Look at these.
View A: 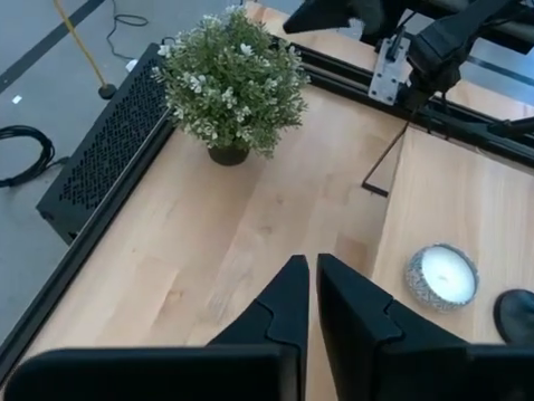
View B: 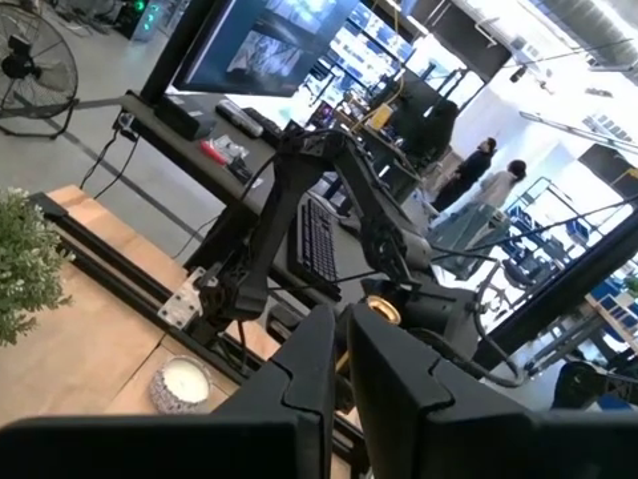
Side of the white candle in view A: right.
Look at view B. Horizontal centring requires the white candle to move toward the right.
